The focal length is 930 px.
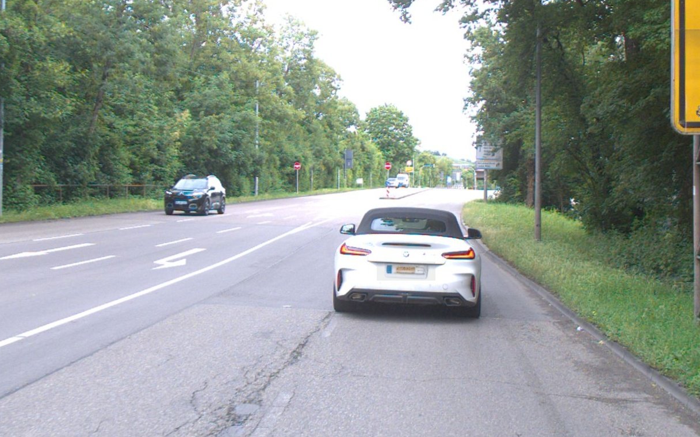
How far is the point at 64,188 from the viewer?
37.1 meters

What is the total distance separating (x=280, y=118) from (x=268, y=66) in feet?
14.8

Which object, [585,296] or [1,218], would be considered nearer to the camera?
[585,296]

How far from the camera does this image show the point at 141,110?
48.6 metres

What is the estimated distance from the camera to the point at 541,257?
1709 cm

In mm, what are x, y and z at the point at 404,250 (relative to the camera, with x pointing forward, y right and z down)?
(10813, 628, 348)

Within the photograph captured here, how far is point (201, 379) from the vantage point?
7425 millimetres

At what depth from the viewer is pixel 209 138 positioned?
174ft

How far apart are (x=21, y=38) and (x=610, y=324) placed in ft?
67.3

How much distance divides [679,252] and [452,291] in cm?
786

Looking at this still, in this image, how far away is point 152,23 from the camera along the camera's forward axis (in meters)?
36.7

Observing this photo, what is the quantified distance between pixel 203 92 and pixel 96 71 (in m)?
21.8

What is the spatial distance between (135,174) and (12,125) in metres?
15.1

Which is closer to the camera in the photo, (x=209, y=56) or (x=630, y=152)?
(x=630, y=152)

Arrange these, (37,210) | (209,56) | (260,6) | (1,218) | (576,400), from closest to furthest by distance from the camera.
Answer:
(576,400), (1,218), (37,210), (209,56), (260,6)

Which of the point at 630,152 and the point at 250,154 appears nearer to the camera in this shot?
the point at 630,152

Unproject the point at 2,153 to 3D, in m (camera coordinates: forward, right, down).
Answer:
(29.53, -11.22, -1.99)

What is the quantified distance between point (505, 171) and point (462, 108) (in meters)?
10.2

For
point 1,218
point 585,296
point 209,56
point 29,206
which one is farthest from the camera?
point 209,56

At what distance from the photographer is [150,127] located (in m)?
47.1

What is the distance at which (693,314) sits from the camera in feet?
35.0

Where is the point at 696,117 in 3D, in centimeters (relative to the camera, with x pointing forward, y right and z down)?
(950, 349, -97)

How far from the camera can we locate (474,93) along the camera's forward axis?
195ft
